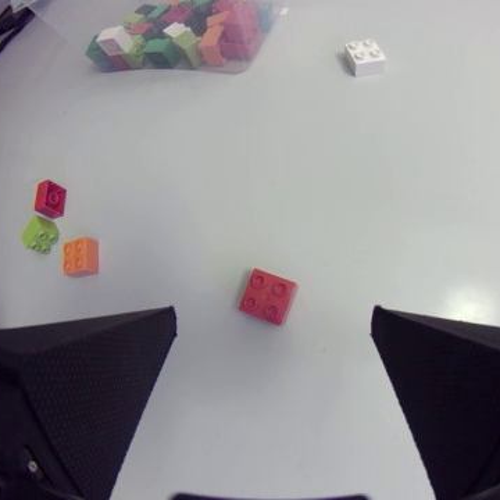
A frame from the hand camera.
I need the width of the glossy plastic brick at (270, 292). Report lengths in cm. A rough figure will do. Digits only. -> 3
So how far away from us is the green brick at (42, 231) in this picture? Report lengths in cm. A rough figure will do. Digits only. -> 25
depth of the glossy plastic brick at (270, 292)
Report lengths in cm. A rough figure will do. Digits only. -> 21
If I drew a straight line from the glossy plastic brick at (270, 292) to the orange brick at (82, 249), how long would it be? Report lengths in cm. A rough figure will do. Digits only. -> 18
